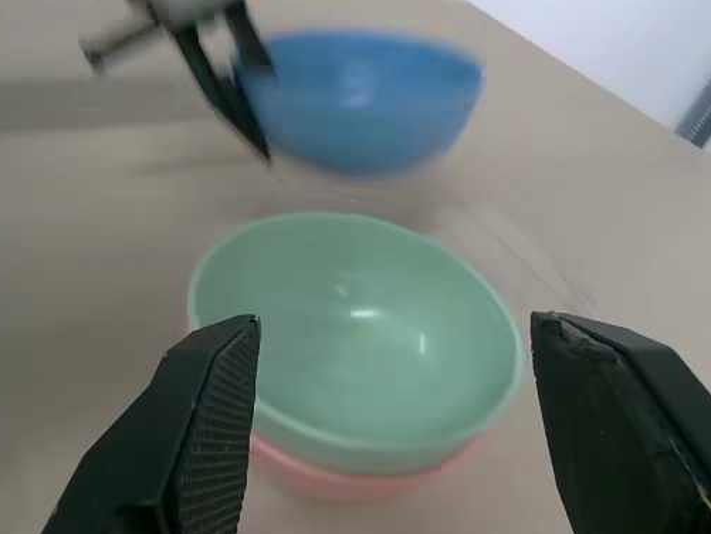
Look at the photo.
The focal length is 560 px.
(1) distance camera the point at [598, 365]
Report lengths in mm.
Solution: 76mm
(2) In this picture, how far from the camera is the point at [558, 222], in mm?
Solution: 435mm
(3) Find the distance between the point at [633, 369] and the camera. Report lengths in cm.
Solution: 7.2cm
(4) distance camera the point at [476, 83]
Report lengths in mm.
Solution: 317mm
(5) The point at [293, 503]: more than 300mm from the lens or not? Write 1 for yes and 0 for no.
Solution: 0
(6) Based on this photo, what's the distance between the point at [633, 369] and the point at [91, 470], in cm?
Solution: 6.6cm
